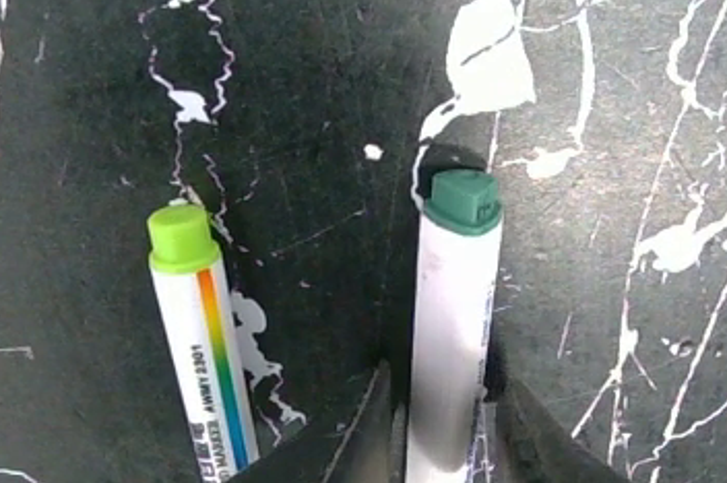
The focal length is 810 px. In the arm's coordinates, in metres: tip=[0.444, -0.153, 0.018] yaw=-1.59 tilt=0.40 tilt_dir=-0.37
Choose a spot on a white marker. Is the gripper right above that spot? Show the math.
White marker: pixel (461, 213)
Where the gripper would land: (439, 384)
Gap right in the image: about 0.003 m
Gap up in the image: about 0.037 m
Image right, in the arm's axes = (cos(yaw), sin(yaw)) = (cos(-1.59), sin(-1.59)) = (-0.019, -1.000)
Image up, in the arm's axes = (-sin(yaw), cos(yaw)) = (1.000, -0.019)
Move = gap right * image right + gap up * image up = 0.003 * (-0.019, -1.000) + 0.037 * (1.000, -0.019) = (0.037, -0.004) m
Target = tip + move = (0.444, -0.153) + (0.037, -0.004) = (0.481, -0.157) m
Distance to move = sqrt(0.037^2 + (-0.004)^2) = 0.037 m
Lined up (within 0.02 m)? 0.037 >= 0.02, so no
